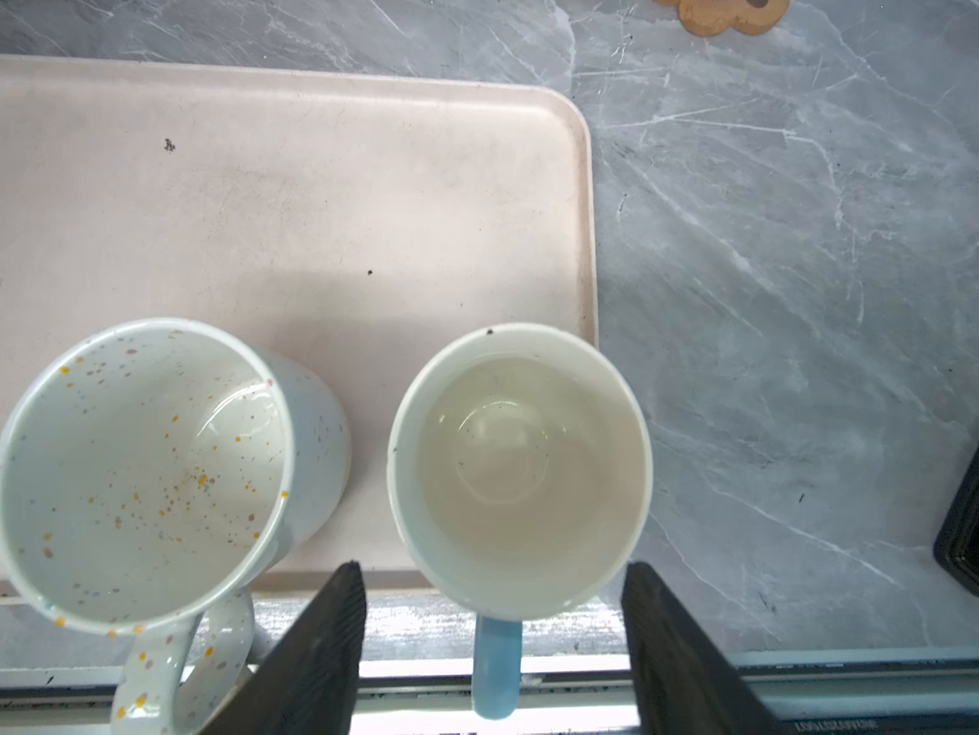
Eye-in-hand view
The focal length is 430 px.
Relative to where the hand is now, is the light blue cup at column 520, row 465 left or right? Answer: right
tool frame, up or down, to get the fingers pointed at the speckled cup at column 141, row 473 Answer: down
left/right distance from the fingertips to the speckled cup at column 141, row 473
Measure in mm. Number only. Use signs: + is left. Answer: +152
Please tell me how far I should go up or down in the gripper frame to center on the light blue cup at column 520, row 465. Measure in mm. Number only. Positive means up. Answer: -72
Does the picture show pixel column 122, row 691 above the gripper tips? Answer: no
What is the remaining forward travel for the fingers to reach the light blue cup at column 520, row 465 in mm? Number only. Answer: 115
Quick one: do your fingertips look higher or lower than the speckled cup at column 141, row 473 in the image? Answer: lower
